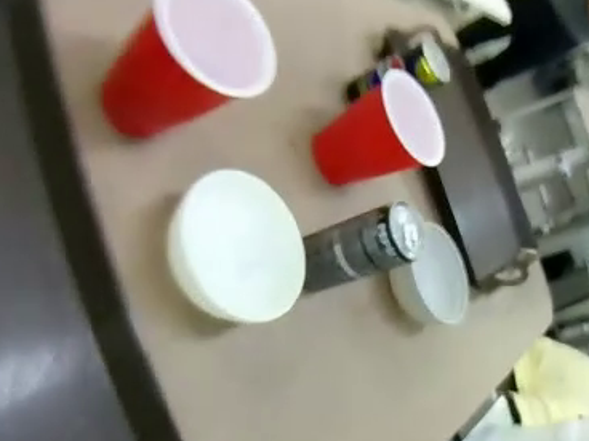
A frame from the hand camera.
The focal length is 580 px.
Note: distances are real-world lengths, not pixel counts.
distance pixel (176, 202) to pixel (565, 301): 236.6 cm
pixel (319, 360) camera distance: 49.8 cm
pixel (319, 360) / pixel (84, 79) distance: 30.4 cm
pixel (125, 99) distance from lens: 37.9 cm
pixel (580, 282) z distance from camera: 239.4 cm
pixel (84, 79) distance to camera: 40.4 cm
